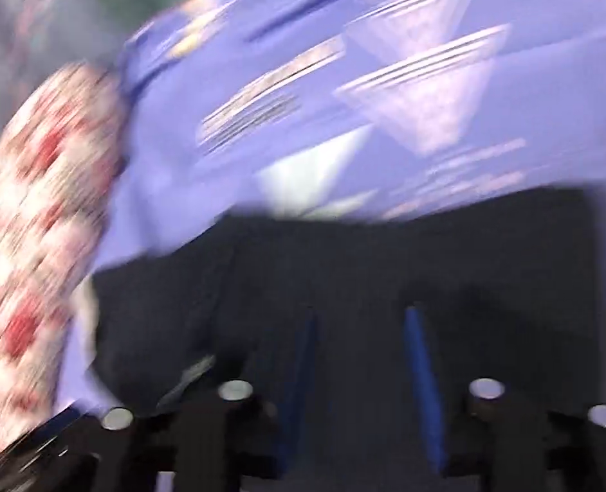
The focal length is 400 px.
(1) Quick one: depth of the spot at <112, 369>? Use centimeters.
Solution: About 33.6 cm
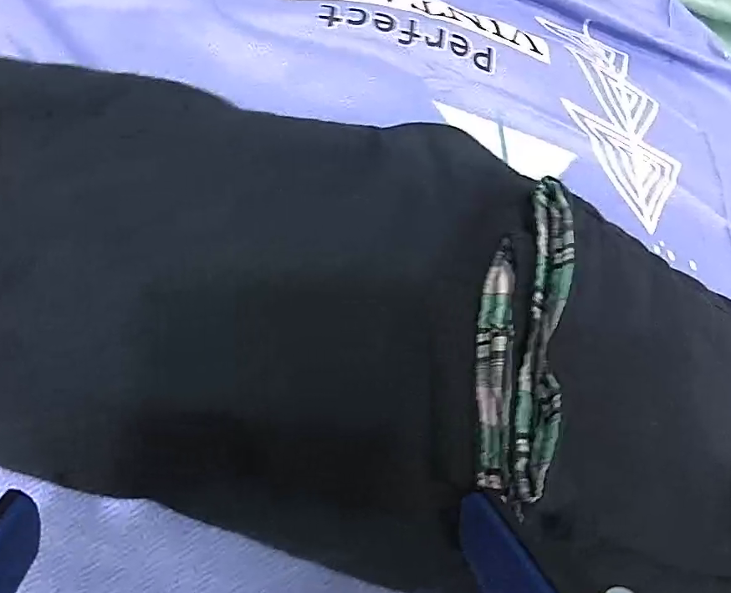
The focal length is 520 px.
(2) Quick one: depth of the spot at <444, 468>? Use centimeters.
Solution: About 16.1 cm
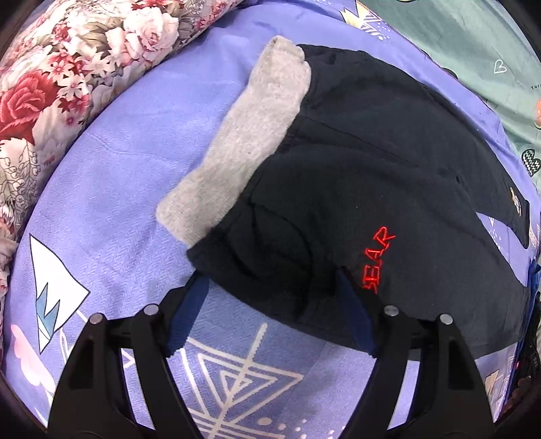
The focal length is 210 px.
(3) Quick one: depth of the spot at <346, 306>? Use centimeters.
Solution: About 9.1 cm
